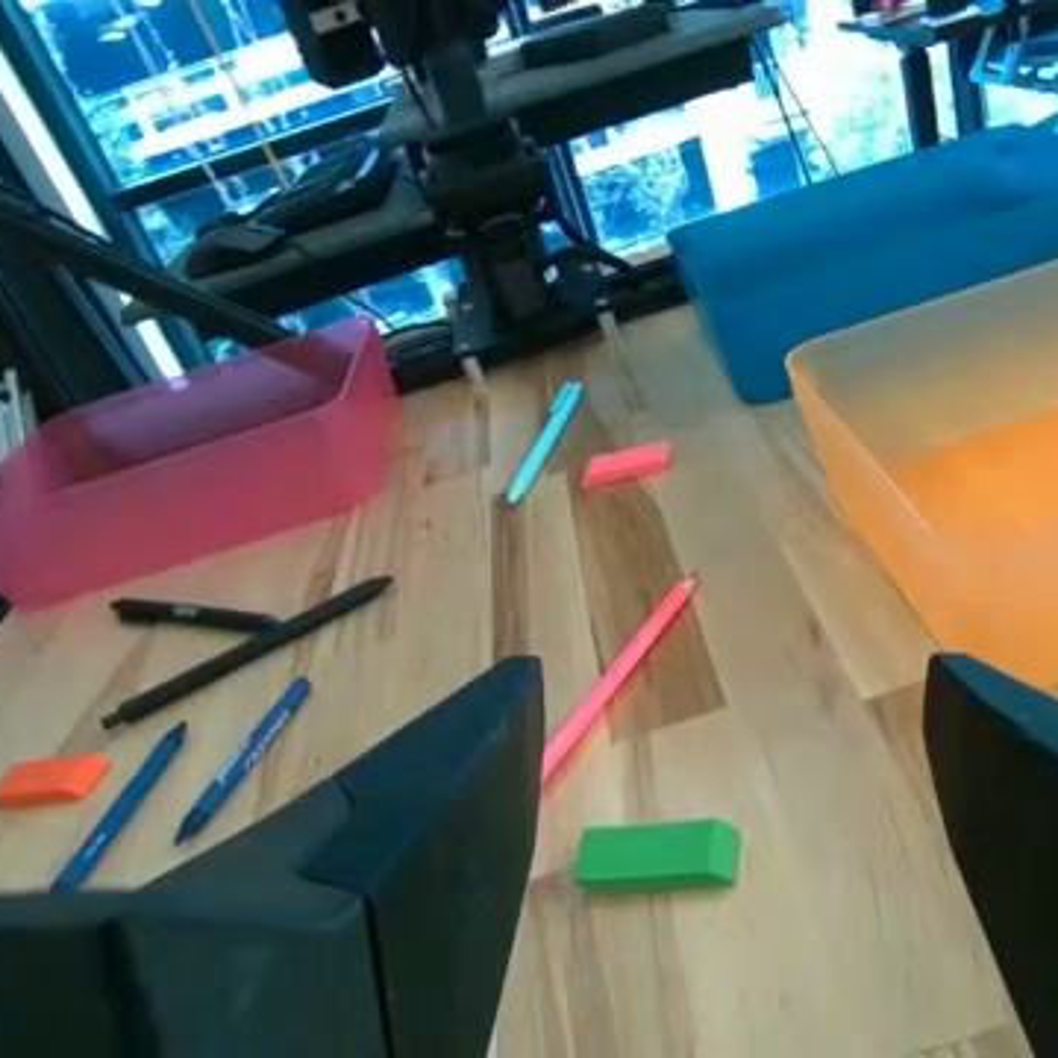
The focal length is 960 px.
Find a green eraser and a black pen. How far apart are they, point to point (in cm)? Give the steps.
Green eraser: at (648, 856), depth ~ 28.8 cm
Black pen: at (354, 598), depth ~ 47.3 cm
Difference in the image plane ~ 16.2 cm
Depth difference = 47.3 - 28.8 = 18.5 cm
Total distance = sqrt(difference in the image plane**2 + depth difference**2) = sqrt(16.2**2 + 18.5**2) = 24.6 cm
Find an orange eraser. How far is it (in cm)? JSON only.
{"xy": [54, 780], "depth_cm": 40.5}
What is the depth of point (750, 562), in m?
0.417
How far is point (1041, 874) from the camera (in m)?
0.081
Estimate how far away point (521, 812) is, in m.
0.093
